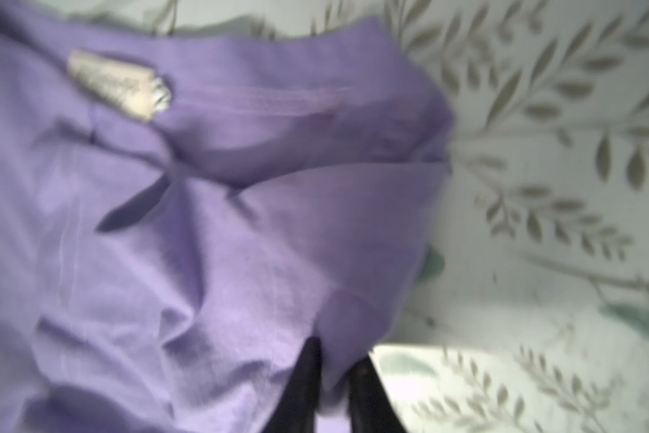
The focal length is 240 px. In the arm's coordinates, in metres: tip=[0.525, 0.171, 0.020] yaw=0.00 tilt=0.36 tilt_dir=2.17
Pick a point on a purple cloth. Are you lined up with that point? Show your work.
Purple cloth: at (222, 231)
Where the gripper would land: (332, 350)
Gap right in the image ≈ -0.043 m
Gap up in the image ≈ 0.043 m
Image right, in the arm's axes = (cos(yaw), sin(yaw)) = (cos(0.00), sin(0.00)) = (1.000, 0.000)
Image up, in the arm's axes = (-sin(yaw), cos(yaw)) = (0.000, 1.000)
Move = gap right × image right + gap up × image up = -0.043 × (1.000, 0.000) + 0.043 × (0.000, 1.000) = (-0.043, 0.043) m
New position = tip + move = (0.525, 0.171) + (-0.043, 0.043) = (0.482, 0.214) m
Length of the move = √((-0.043)² + 0.043²) = 0.061 m
Lined up (within 0.02 m)? 0.061 ≥ 0.02, so no
